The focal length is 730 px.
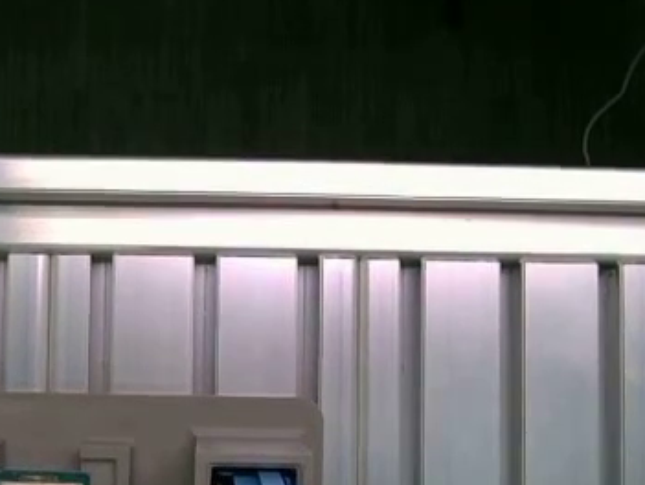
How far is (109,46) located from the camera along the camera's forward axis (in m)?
1.093

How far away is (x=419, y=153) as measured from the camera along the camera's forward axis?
114.7 centimetres

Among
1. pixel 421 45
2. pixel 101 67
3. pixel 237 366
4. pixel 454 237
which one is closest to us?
pixel 237 366

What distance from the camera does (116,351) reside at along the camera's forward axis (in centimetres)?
26.3

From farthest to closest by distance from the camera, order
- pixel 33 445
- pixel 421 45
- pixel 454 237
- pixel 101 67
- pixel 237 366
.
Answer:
pixel 421 45 → pixel 101 67 → pixel 454 237 → pixel 237 366 → pixel 33 445

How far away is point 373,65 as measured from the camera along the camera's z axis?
45.37 inches

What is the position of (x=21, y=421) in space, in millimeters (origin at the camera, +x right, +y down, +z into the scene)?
(-108, 64, 247)

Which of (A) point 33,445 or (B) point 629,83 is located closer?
(A) point 33,445

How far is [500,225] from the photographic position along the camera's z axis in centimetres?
29.5

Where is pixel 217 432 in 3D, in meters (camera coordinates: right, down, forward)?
(-0.038, 0.069, 0.256)

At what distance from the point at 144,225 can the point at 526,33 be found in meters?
1.050

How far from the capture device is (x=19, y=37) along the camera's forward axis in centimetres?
107.4

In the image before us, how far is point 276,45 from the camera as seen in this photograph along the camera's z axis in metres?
1.133

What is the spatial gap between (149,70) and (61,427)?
924 mm

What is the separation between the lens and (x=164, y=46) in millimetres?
1106

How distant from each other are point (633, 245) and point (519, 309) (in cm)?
5.3

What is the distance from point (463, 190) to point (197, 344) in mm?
119

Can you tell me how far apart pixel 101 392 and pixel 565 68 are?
3.587ft

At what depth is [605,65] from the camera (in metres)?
1.214

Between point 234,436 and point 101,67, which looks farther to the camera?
point 101,67

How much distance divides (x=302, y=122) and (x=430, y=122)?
197 millimetres

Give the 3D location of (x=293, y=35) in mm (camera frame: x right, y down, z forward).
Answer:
(-48, -313, 1139)

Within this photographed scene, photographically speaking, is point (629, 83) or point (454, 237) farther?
point (629, 83)
